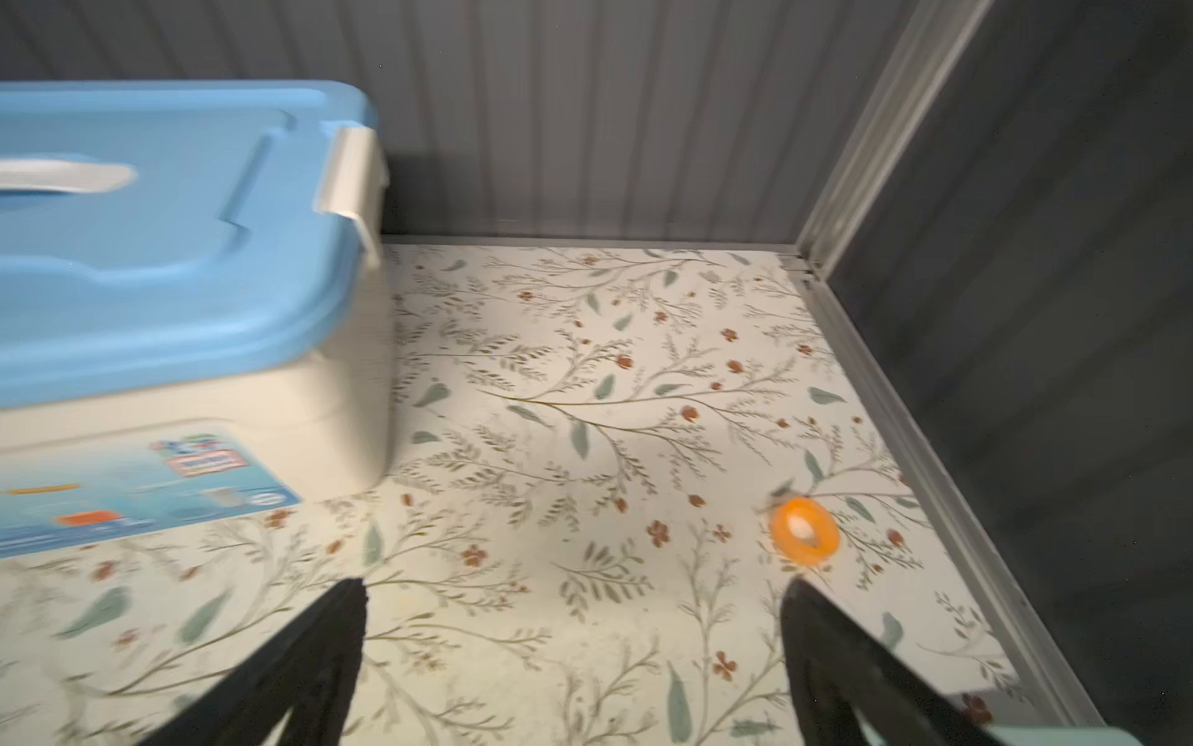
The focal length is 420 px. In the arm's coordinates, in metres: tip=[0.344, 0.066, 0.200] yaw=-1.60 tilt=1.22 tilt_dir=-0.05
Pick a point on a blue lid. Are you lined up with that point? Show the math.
Blue lid: pixel (188, 275)
Spot straight below the gripper: (550, 710)
Gap right in the picture: about -0.147 m
Gap up in the picture: about 0.109 m
Picture right, in the arm's axes = (cos(yaw), sin(yaw)) = (cos(-1.60), sin(-1.60)) = (-0.029, -1.000)
Picture up, in the arm's axes = (-sin(yaw), cos(yaw)) = (1.000, -0.029)
Move = gap right * picture right + gap up * picture up = -0.147 * (-0.029, -1.000) + 0.109 * (1.000, -0.029) = (0.113, 0.144) m
Target = tip + move = (0.344, 0.066) + (0.113, 0.144) = (0.457, 0.210) m
Length of the move = sqrt(0.113^2 + 0.144^2) = 0.183 m
Lined up (within 0.02 m)? 0.183 >= 0.02, so no
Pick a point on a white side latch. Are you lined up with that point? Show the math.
White side latch: pixel (354, 179)
Spot straight below the gripper: (550, 710)
Gap right in the picture: about -0.115 m
Gap up in the picture: about 0.194 m
Picture right, in the arm's axes = (cos(yaw), sin(yaw)) = (cos(-1.60), sin(-1.60)) = (-0.029, -1.000)
Picture up, in the arm's axes = (-sin(yaw), cos(yaw)) = (1.000, -0.029)
Move = gap right * picture right + gap up * picture up = -0.115 * (-0.029, -1.000) + 0.194 * (1.000, -0.029) = (0.197, 0.109) m
Target = tip + move = (0.344, 0.066) + (0.197, 0.109) = (0.541, 0.175) m
Length of the move = sqrt(0.197^2 + 0.109^2) = 0.225 m
Lined up (within 0.02 m)? 0.225 >= 0.02, so no
